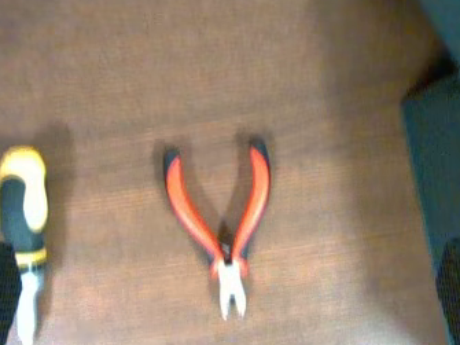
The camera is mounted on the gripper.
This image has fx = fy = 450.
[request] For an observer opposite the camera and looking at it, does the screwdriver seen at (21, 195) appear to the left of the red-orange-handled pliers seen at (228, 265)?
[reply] no
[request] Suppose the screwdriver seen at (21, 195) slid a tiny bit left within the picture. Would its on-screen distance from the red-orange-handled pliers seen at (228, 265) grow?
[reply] yes
